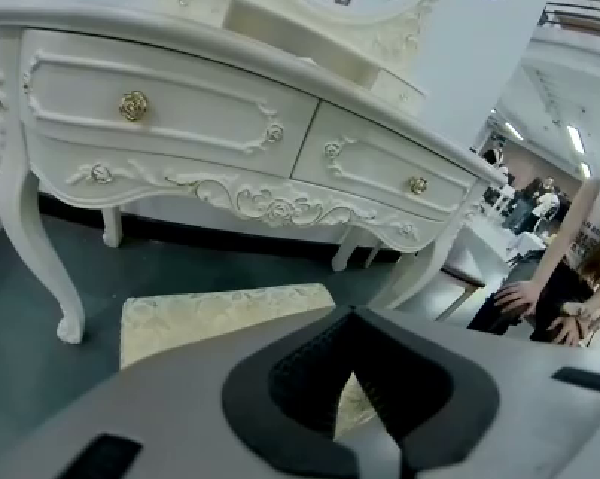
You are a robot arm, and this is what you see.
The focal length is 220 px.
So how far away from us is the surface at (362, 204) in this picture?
36 cm.
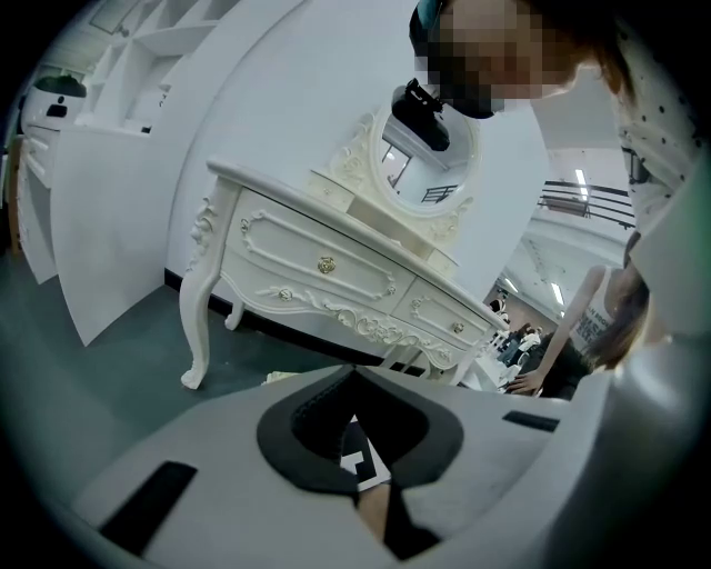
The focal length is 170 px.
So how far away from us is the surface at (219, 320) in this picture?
75 cm.
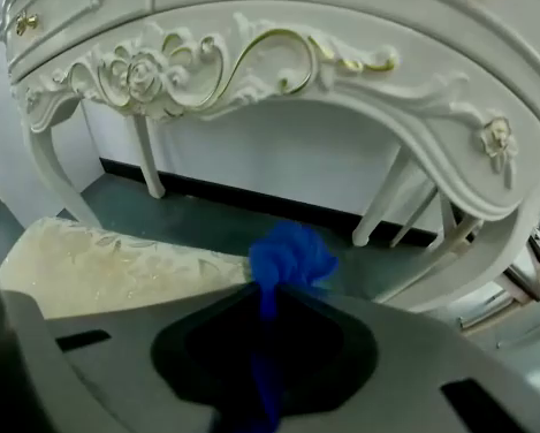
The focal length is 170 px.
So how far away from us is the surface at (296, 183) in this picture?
64 cm.
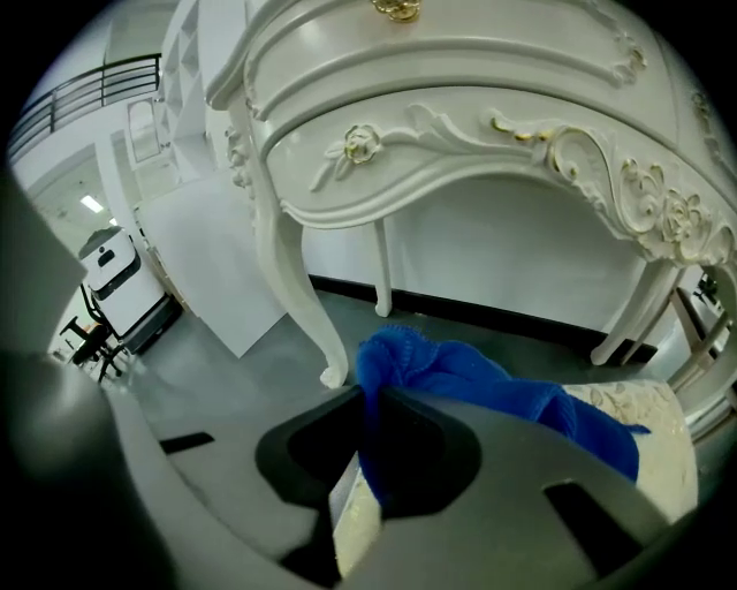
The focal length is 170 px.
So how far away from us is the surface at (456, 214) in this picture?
47 cm.
